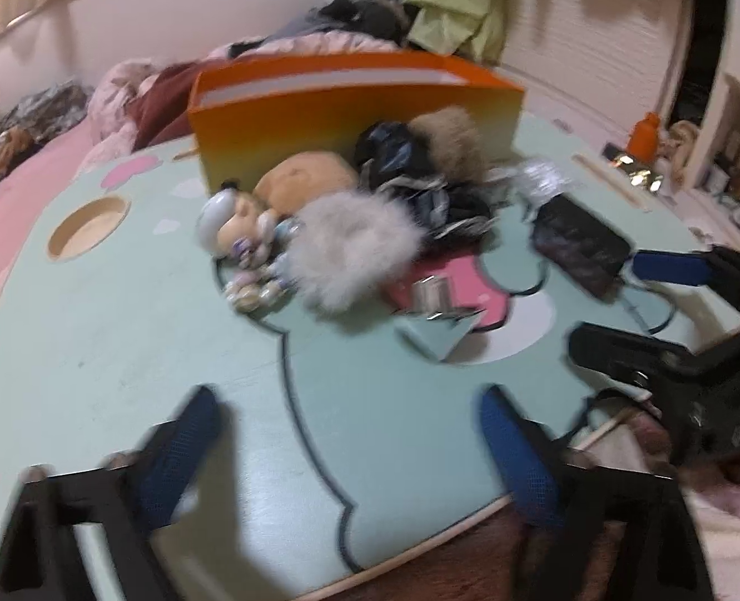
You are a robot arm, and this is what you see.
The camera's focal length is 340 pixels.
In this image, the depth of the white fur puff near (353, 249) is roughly 12.8 cm.
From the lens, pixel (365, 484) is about 9.9 cm away.
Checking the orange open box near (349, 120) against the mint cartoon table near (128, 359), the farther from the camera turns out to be the orange open box.
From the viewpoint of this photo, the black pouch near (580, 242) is 15.1 cm away.
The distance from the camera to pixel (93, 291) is 14.4 cm.
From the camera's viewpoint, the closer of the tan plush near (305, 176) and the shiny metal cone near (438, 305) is the shiny metal cone.
